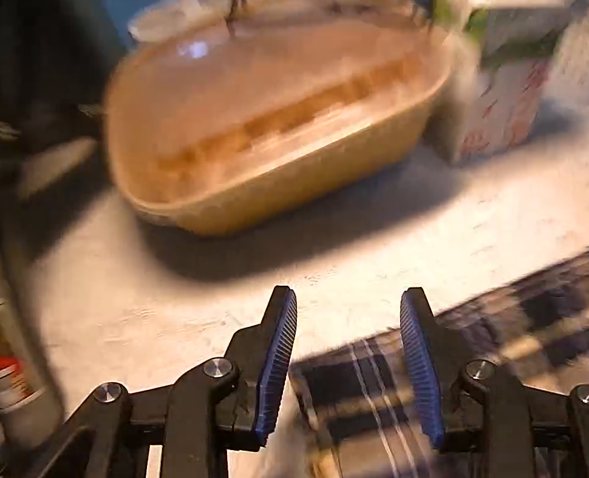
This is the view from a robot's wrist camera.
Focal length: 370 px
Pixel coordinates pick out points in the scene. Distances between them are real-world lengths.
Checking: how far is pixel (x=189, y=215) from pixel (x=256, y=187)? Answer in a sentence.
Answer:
The direct distance between pixel (x=189, y=215) and pixel (x=256, y=187) works out to 2.9 centimetres.
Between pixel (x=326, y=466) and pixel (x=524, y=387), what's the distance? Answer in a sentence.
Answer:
Measured in 3D, the distance from pixel (x=326, y=466) to pixel (x=524, y=387) is 7.5 centimetres.
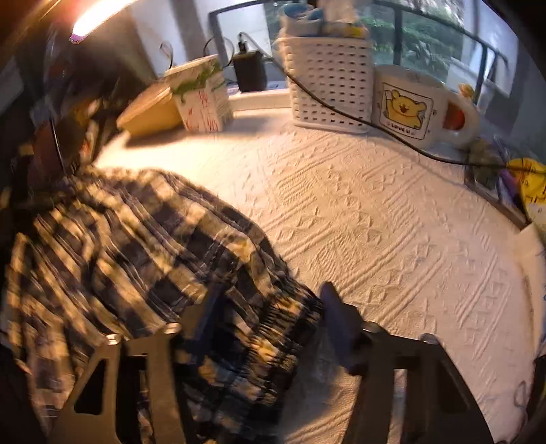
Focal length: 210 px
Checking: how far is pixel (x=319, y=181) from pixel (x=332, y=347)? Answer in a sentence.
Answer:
The direct distance between pixel (x=319, y=181) and pixel (x=332, y=347) works out to 12.7 centimetres.
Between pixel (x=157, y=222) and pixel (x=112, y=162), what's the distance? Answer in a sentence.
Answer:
Measured in 3D, the distance from pixel (x=157, y=222) to pixel (x=112, y=162) is 26.5 centimetres.
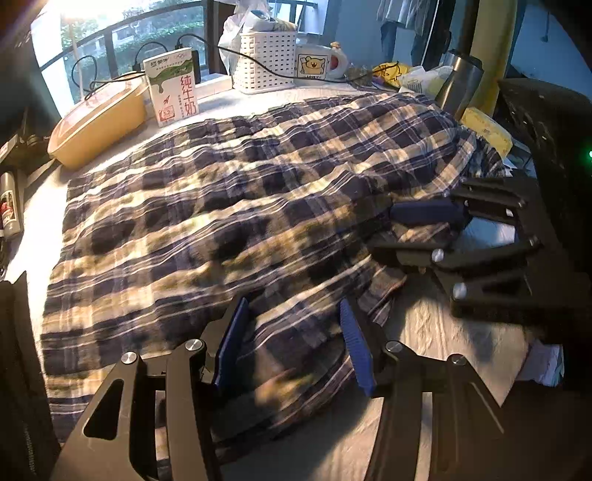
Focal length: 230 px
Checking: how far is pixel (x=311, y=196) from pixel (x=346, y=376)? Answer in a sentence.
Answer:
The direct distance between pixel (x=311, y=196) and pixel (x=346, y=376) works out to 11.8 centimetres.
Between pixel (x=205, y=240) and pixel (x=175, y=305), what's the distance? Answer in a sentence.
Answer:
Measured in 3D, the distance from pixel (x=205, y=240) to pixel (x=175, y=305) is 4.4 centimetres.
